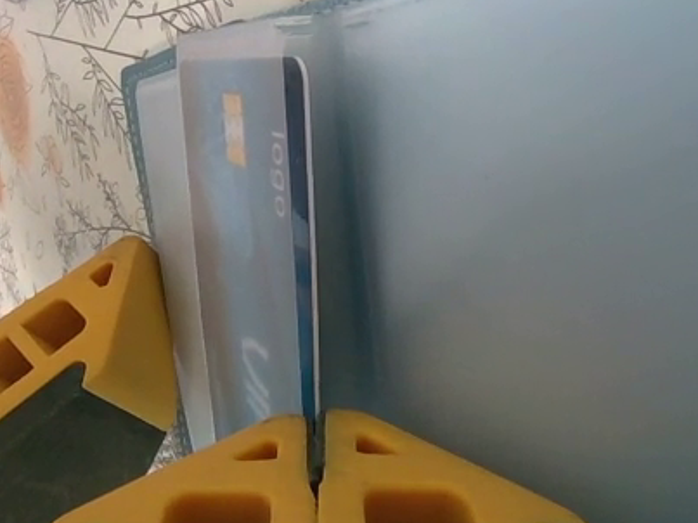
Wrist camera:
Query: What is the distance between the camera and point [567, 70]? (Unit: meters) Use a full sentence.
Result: The camera is separated from point [567, 70] by 0.071 metres.
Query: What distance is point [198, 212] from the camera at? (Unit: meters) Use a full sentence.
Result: Point [198, 212] has a depth from the camera of 0.122 metres.
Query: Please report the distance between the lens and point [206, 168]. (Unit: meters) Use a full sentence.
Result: Point [206, 168] appears at a camera distance of 0.115 metres.
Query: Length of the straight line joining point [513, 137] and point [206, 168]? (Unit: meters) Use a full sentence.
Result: Measured in 3D, the distance from point [513, 137] to point [206, 168] is 0.057 metres.
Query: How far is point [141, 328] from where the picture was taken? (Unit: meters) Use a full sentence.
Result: As far as I can tell, point [141, 328] is 0.141 metres from the camera.
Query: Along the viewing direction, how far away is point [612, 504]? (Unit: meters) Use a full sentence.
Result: As far as I can tell, point [612, 504] is 0.080 metres from the camera.
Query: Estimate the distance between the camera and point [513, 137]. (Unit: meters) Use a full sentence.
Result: In this image, the depth of point [513, 137] is roughly 0.077 metres.
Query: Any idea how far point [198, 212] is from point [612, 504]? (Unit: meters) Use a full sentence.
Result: In the real scene, point [198, 212] and point [612, 504] are separated by 0.079 metres, point to point.
